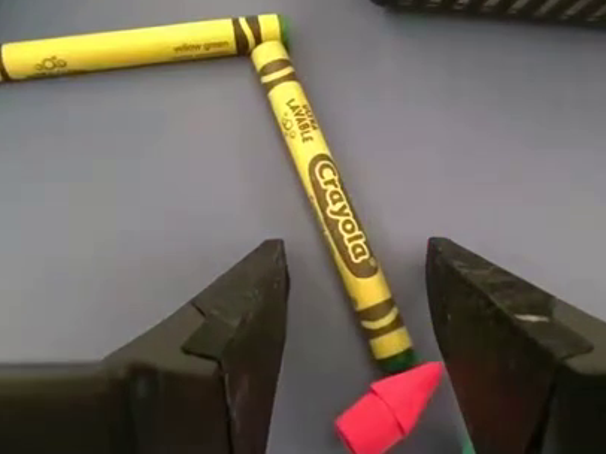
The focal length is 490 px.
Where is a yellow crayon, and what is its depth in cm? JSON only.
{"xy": [358, 269], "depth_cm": 10.1}
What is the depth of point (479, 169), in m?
0.117
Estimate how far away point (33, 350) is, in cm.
10.0
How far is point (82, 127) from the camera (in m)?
0.113
